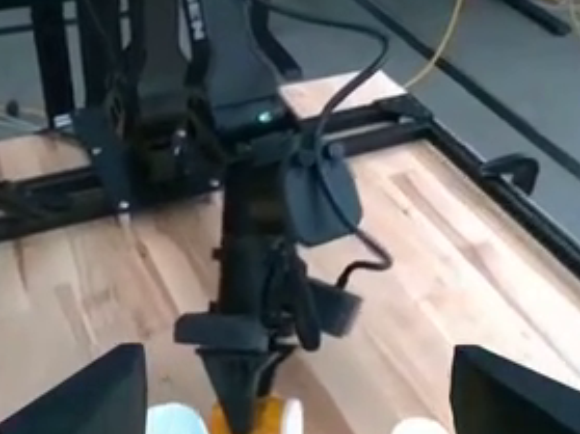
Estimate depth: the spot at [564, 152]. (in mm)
2599 millimeters

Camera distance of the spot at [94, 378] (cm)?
8.8 centimeters

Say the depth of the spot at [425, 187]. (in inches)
33.1 inches

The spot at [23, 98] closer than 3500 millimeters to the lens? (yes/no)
yes

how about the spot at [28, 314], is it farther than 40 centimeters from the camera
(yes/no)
yes

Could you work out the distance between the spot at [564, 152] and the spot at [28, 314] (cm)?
236.7 centimeters

